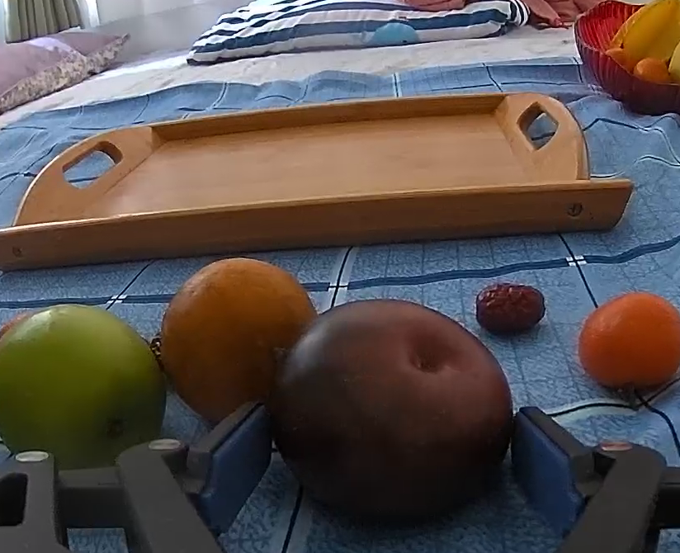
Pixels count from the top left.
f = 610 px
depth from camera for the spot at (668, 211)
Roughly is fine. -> 29 centimeters
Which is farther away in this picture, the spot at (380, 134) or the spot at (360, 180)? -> The spot at (380, 134)
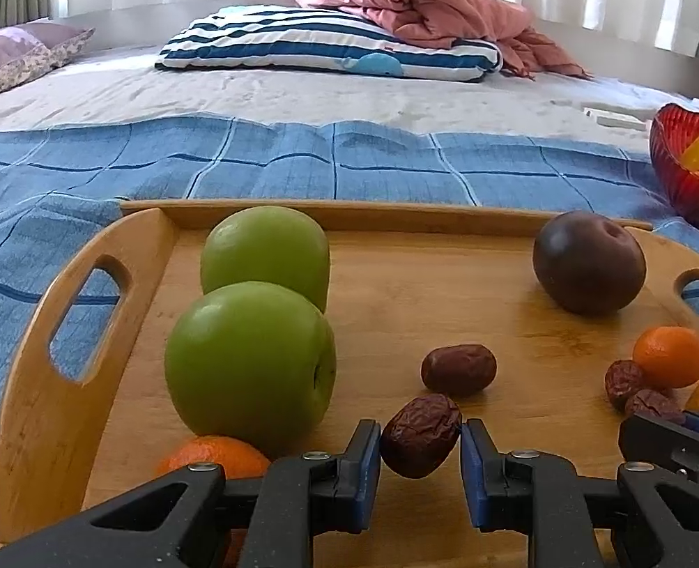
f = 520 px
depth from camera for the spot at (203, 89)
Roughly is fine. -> 76 centimeters
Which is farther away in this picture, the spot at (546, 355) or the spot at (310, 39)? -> The spot at (310, 39)
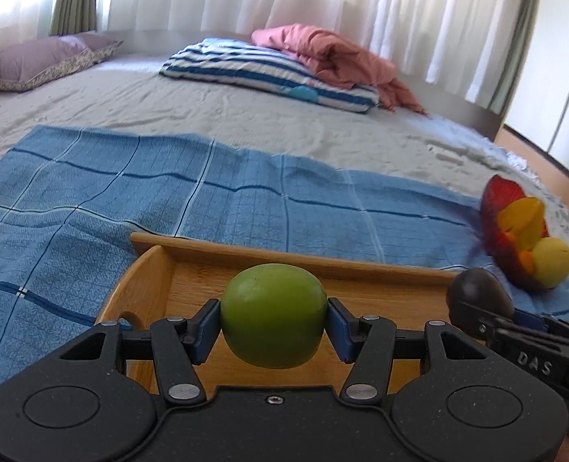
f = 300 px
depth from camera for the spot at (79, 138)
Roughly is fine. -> 35 centimeters
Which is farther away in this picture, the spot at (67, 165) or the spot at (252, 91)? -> The spot at (252, 91)
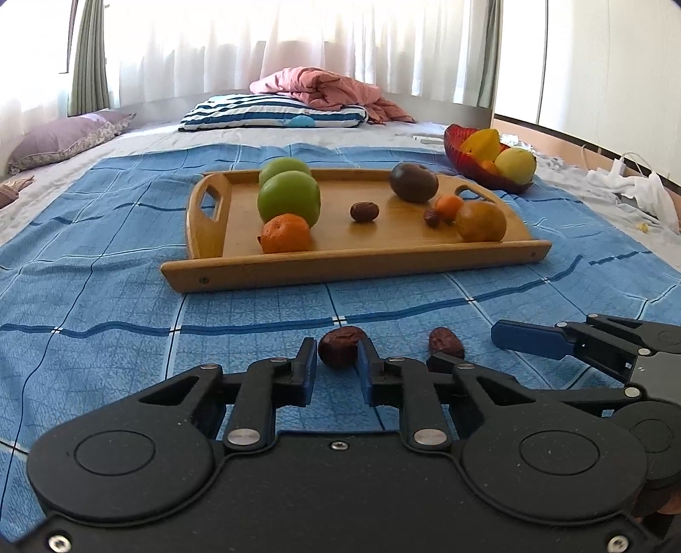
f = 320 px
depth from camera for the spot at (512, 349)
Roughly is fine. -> 18 centimeters
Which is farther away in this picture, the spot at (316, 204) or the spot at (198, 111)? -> The spot at (198, 111)
